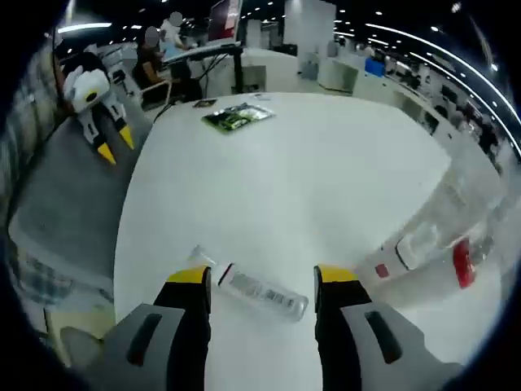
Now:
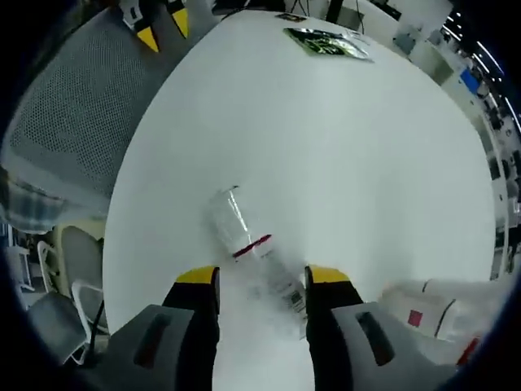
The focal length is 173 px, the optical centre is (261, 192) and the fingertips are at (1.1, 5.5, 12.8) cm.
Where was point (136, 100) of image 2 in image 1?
[111, 202]
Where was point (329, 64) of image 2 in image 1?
[243, 134]
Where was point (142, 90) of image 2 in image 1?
[114, 195]
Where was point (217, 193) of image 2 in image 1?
[191, 252]
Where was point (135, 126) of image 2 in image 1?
[118, 223]
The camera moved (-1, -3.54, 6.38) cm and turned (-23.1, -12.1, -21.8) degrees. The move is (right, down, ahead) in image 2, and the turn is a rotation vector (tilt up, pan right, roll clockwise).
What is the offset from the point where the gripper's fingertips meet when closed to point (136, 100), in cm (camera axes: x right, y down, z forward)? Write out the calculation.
In image 1: (111, 202)
Lens distortion: too large to triangulate
Depth ~ 15.6 cm
Right of the camera ~ -16.4 cm
Down from the camera ~ -12.0 cm
Offset = (right, down, depth) - fingertips = (-16.4, -12.0, 15.6) - (1.1, 5.5, 12.8) = (-17.5, -17.5, 2.8) cm
Between the fingers? no
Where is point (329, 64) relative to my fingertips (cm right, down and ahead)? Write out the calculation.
In image 1: (243, 134)
Lens distortion: too large to triangulate
Depth ~ 18.7 cm
Right of the camera ~ 9.9 cm
Down from the camera ~ -18.7 cm
Offset = (right, down, depth) - fingertips = (9.9, -18.7, 18.7) - (1.1, 5.5, 12.8) = (8.8, -24.2, 5.9) cm
Between the fingers? no
